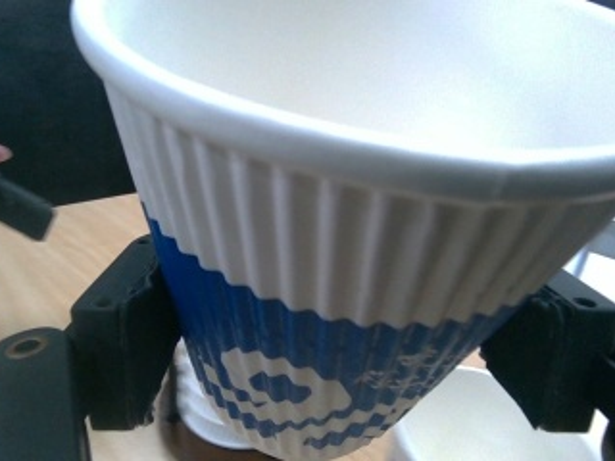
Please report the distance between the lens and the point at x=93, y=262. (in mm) 422 mm
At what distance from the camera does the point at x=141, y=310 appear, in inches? 2.7 in
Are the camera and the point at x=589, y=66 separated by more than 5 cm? yes
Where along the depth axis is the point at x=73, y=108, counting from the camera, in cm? 116.6 cm
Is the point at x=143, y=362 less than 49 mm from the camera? no
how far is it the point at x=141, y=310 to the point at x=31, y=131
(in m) 1.312 m
